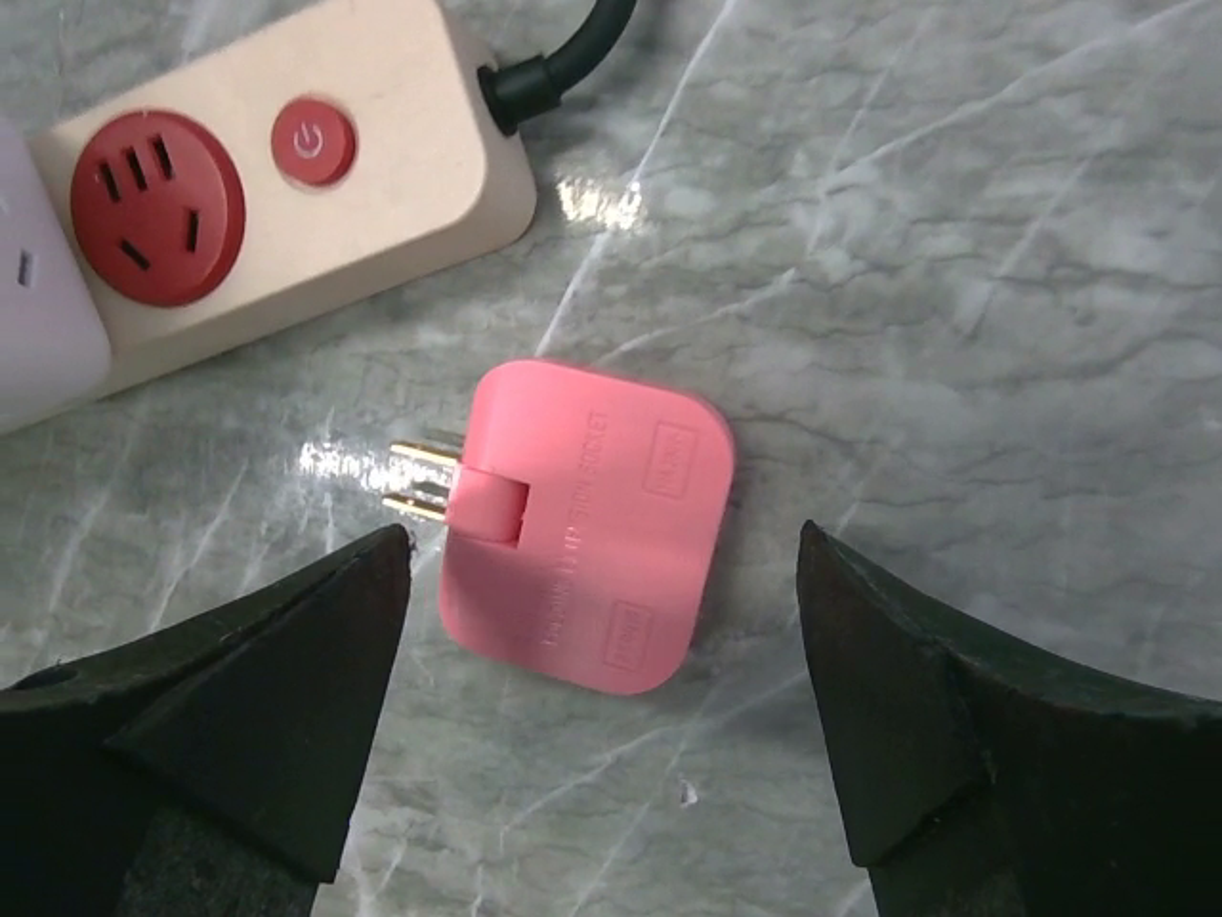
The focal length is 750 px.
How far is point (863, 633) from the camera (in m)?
0.106
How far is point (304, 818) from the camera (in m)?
0.104
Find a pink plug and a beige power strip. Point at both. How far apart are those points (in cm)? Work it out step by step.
Pink plug: pixel (583, 526), depth ≈ 15.3 cm
Beige power strip: pixel (384, 155), depth ≈ 13.5 cm
Offset across the image ≈ 7.7 cm
Depth offset = 15.3 - 13.5 = 1.8 cm
Distance = √(offset across the image² + depth offset²) = √(7.7² + 1.8²) = 7.9 cm
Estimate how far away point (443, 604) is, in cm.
16.2
